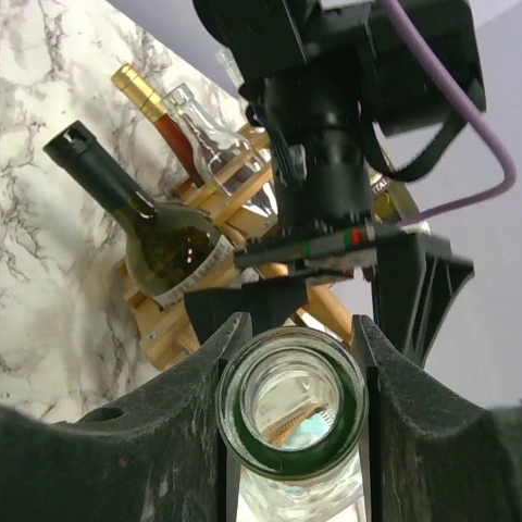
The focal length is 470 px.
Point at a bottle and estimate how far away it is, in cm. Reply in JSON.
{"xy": [176, 244], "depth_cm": 32.8}
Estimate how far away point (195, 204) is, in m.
0.476
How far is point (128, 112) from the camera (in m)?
0.576
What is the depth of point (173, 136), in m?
0.526
